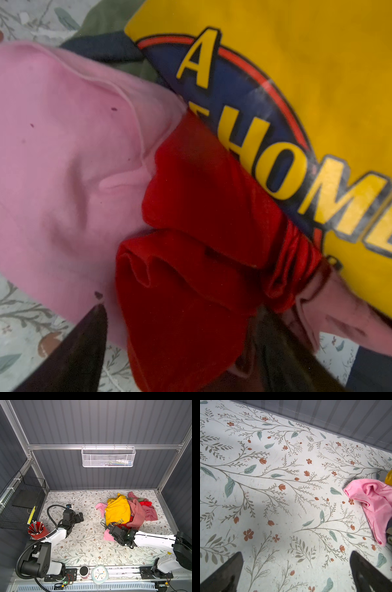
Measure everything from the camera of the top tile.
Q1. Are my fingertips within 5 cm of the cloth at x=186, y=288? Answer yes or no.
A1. yes

